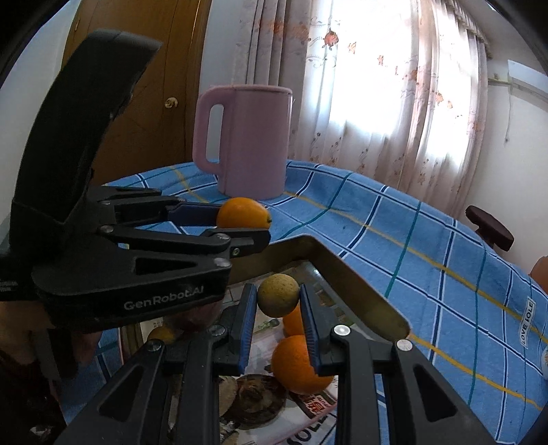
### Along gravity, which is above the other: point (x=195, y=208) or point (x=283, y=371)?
Point (x=195, y=208).

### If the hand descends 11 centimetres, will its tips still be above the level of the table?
No.

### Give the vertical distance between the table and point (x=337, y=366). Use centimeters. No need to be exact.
9 centimetres.

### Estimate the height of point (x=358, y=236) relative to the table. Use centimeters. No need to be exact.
0 centimetres.

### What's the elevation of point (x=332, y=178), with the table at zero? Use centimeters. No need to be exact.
4 centimetres.

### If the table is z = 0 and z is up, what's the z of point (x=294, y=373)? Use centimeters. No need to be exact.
3 centimetres.

